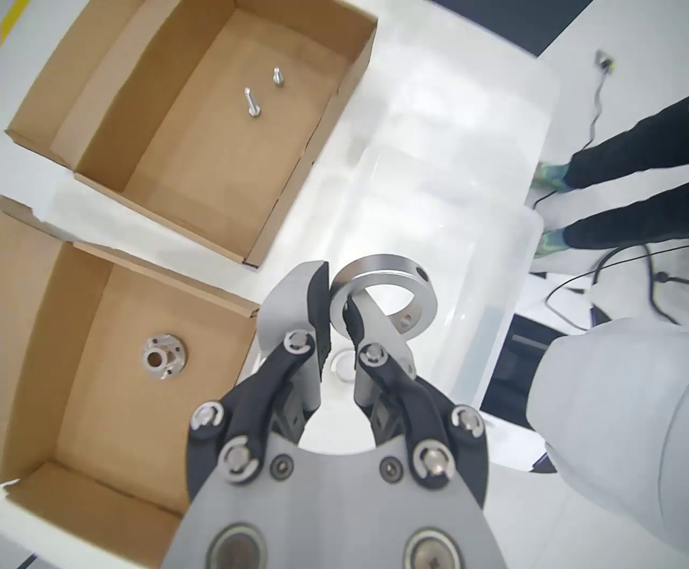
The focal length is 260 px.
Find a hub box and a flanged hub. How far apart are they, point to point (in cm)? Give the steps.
Hub box: pixel (106, 410), depth ≈ 31.4 cm
Flanged hub: pixel (163, 356), depth ≈ 29.8 cm
Gap in the image plane ≈ 12.1 cm
Depth gap = 31.4 − 29.8 = 1.6 cm
Straight-line distance = √(gap in the image plane² + depth gap²) = √(12.1² + 1.6²) = 12.2 cm
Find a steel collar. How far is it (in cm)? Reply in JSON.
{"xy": [377, 268], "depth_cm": 11.9}
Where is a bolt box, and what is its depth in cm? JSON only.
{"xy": [215, 158], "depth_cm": 32.9}
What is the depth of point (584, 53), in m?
1.187
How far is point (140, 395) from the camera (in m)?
0.317
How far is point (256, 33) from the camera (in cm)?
33.2
